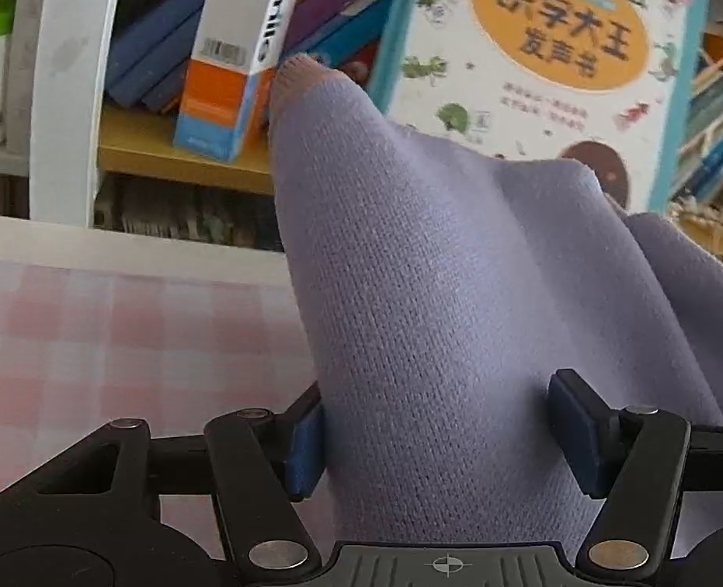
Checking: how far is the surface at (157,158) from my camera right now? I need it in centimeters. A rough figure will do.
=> 33 cm.
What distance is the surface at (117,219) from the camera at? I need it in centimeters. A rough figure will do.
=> 36 cm.
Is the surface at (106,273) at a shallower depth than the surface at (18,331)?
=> No.
